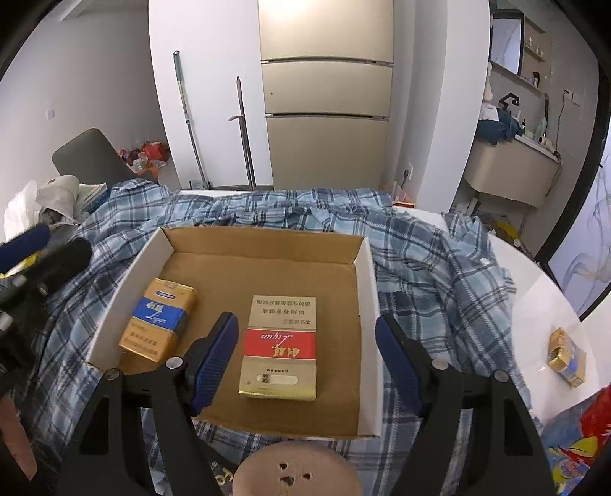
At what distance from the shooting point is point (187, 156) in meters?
1.520

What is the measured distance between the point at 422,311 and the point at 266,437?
18.4 centimetres

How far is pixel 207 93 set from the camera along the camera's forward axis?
117.2 cm

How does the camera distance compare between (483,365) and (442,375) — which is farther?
(483,365)

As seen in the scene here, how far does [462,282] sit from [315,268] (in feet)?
0.509

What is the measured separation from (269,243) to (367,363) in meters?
0.155

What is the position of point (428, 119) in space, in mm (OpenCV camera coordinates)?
(621, -680, 917)

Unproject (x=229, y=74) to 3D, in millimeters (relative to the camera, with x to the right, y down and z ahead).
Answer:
(-466, -1121, 1081)

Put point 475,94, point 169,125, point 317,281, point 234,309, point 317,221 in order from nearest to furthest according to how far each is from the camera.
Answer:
point 234,309, point 317,281, point 317,221, point 475,94, point 169,125

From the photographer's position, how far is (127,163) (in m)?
2.065

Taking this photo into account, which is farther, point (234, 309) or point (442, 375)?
point (234, 309)

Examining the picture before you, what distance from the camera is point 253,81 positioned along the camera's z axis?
1.121 meters

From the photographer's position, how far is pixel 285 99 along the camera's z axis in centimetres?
80.6

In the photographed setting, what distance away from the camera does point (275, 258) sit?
259 mm

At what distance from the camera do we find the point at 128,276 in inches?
7.55

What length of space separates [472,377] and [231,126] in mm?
1673

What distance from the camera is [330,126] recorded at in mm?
878

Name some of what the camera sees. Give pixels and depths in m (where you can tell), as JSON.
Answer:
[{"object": "white desk", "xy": [542, 301]}, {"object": "orange-and-blue pack", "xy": [159, 319], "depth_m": 0.183}, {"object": "red-and-gold pack", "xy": [281, 346], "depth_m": 0.169}, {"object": "cardboard box", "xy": [365, 275], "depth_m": 0.212}, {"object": "beige fridge", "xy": [327, 95], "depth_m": 0.781}, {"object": "plaid shirt", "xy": [435, 267], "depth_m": 0.221}]
